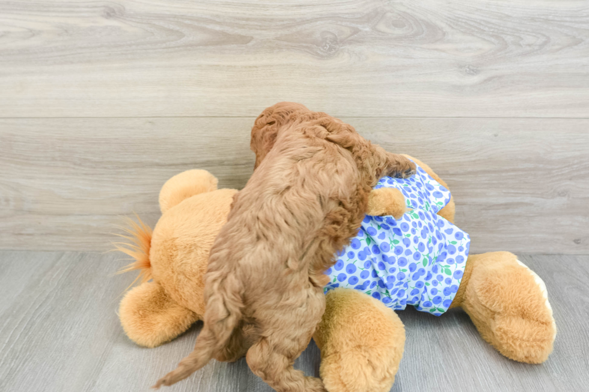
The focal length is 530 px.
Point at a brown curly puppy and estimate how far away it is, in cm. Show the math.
Location: (285, 242)
Endpoints: (234, 359), (335, 119)
Apparent size = √((335 - 234)² + (359 - 119)²) = 260 px
Actual size ≈ 27.0 cm
Distance = focal length × actual size / apparent size = 530 × 27.0 / 260 = 55.0 cm
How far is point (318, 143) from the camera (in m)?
0.581
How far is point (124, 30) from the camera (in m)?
0.765
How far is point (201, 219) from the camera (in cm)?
67.1
